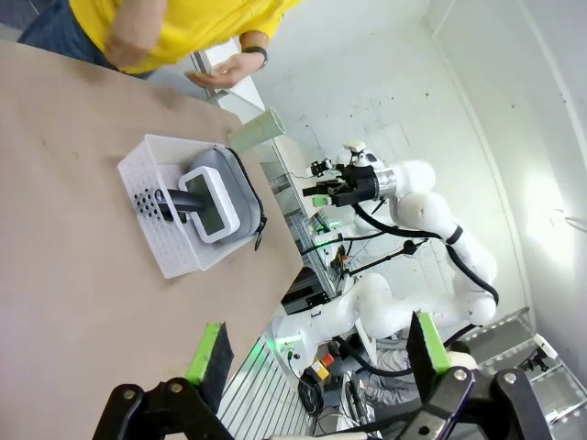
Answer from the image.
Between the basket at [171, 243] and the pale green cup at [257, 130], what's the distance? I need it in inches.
Around 22.4 inches.
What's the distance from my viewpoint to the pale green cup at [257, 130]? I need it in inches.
Close to 36.9 inches.
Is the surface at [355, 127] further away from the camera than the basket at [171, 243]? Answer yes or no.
Yes.
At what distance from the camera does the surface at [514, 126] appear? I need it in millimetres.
Depth: 2399 millimetres.
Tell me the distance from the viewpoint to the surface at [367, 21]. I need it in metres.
Its depth is about 2.756 metres.
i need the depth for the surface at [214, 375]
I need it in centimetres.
I'd say 11.6 centimetres.
